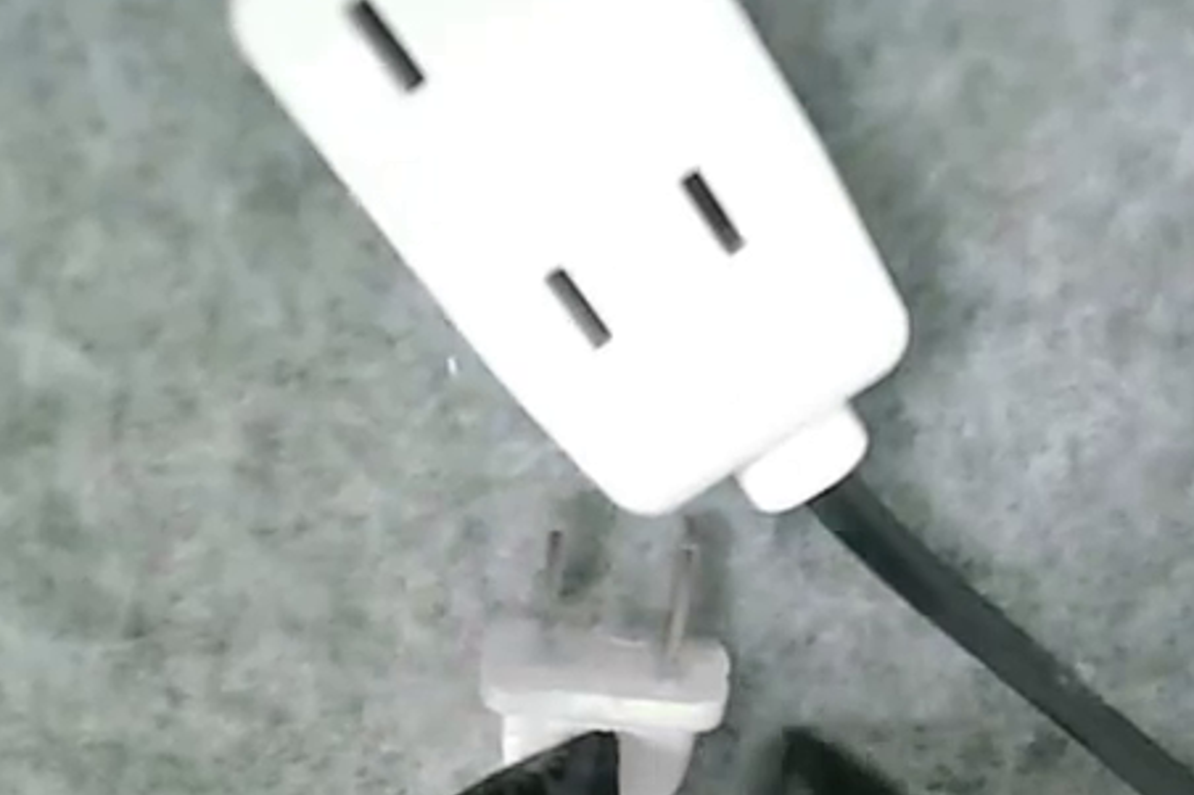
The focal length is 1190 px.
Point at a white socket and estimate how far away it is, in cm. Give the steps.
Location: (579, 204)
Edges: (439, 303), (764, 51)
Size in pixels = √((764 − 439)² + (303 − 51)²) = 411 px
True size ≈ 2.8 cm
Distance = focal length × true size / size in pixels = 1190 × 2.8 / 411 = 8.1 cm
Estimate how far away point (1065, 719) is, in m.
0.12
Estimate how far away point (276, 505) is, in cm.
11.2
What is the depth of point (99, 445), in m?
0.11
